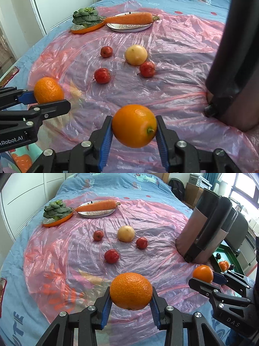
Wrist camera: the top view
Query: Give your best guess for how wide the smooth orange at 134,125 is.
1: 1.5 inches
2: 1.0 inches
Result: 1
